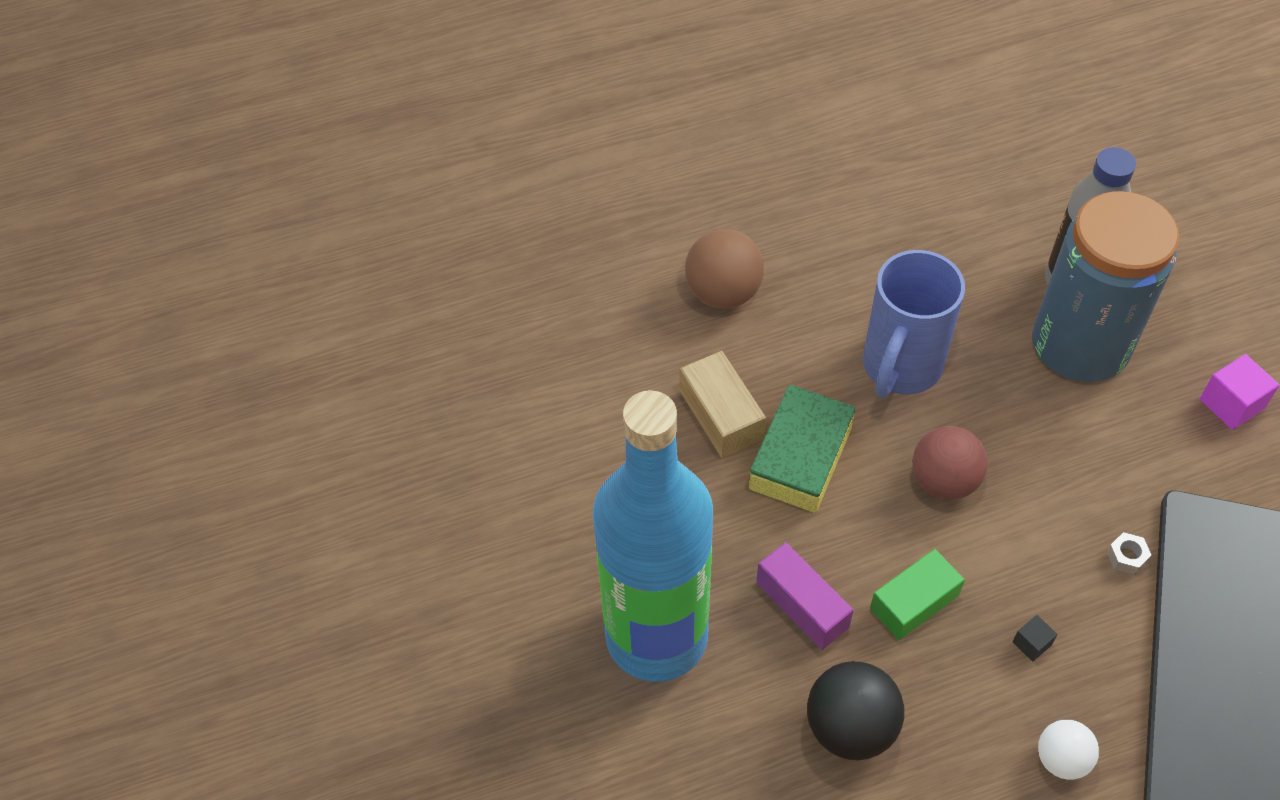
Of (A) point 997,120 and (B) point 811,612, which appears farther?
(A) point 997,120

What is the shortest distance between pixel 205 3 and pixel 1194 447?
103.4cm

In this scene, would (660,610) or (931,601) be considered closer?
(660,610)

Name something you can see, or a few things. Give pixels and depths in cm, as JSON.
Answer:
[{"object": "block", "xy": [916, 594], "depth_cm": 103.1}, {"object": "mug", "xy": [909, 335], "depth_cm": 109.4}]

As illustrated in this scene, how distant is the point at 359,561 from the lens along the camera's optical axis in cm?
108.8

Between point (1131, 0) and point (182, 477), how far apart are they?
3.313ft

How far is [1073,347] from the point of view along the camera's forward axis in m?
1.127

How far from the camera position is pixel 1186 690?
3.292ft

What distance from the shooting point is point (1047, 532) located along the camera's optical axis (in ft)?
3.570

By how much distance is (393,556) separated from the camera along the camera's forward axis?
1.090m

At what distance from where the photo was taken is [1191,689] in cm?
100.4

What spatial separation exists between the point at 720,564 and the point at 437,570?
216 mm

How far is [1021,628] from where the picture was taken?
1023 millimetres

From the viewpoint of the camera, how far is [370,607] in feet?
3.499

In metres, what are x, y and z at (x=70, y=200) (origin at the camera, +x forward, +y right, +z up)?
(1.298, -0.521, 0.183)

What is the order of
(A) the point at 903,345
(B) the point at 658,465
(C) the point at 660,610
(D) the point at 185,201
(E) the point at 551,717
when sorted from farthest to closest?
(D) the point at 185,201, (A) the point at 903,345, (E) the point at 551,717, (C) the point at 660,610, (B) the point at 658,465

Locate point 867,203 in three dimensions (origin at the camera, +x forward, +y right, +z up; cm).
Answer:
(127.4, 20.4, 17.6)

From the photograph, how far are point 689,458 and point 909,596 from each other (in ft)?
0.688
